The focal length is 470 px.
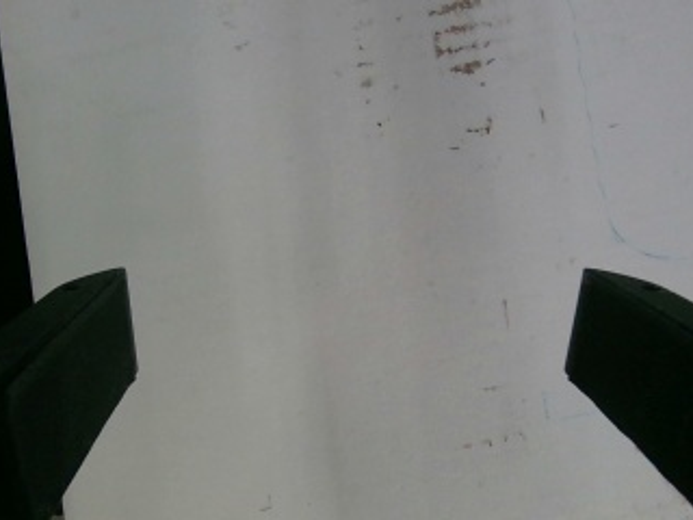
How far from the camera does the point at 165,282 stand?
0.768 feet

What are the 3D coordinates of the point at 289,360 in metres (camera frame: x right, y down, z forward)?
(-0.030, 0.052, 0.240)

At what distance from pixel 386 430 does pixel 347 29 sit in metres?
0.210

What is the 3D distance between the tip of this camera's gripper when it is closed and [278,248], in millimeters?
134

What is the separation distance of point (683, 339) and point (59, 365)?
3.70 inches

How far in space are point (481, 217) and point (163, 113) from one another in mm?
175

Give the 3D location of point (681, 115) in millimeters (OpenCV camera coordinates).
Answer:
(180, -78, 269)

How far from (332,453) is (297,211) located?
0.412 feet

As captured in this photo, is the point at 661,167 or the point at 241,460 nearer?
the point at 241,460

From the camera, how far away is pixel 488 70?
257 mm

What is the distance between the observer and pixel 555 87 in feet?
0.858

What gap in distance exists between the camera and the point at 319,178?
9.64 inches

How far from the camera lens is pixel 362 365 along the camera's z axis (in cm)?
24.4

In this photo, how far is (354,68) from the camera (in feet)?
0.815

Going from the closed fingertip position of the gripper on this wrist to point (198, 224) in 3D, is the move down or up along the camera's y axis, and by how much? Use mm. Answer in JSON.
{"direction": "up", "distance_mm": 25}

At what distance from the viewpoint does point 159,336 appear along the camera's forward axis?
0.764 ft

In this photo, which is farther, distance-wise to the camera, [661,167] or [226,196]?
[661,167]

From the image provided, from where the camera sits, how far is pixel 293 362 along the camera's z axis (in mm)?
240

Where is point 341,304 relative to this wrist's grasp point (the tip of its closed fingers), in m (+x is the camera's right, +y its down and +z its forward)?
(-0.002, 0.017, 0.131)

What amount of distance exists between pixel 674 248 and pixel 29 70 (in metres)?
0.353

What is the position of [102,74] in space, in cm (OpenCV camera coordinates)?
(-12.6, -9.6, 23.3)

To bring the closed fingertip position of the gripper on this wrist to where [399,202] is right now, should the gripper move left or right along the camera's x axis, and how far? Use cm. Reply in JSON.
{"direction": "right", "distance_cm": 2.8}

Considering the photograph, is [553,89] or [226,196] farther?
[553,89]

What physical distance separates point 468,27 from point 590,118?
8.1cm

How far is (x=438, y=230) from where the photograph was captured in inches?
9.89
